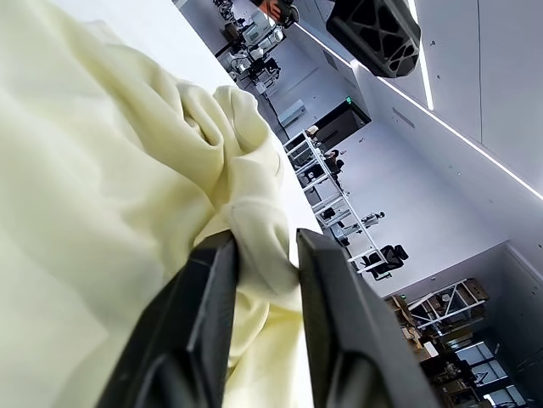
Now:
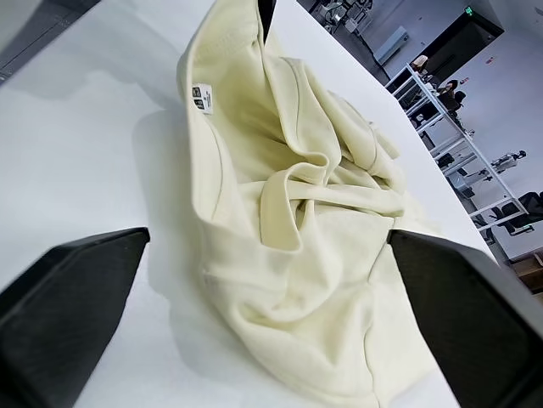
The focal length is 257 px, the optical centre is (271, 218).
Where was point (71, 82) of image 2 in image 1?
out of view
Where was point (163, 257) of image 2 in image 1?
out of view
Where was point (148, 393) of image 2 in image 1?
out of view
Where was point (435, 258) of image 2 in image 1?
on the gripper
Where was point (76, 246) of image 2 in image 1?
on the gripper
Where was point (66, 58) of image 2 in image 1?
out of view
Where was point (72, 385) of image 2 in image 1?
on the gripper
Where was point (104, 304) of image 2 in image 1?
on the gripper
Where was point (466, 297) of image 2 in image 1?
on the gripper
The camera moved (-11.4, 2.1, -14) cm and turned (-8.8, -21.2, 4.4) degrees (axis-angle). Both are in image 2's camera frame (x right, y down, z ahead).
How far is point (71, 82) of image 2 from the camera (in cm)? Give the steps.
Match in image 1: out of view, so can't triangulate
Estimated depth ~ 13.6 cm
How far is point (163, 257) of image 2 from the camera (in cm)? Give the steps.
Match in image 1: out of view, so can't triangulate
Estimated depth ~ 12.4 cm
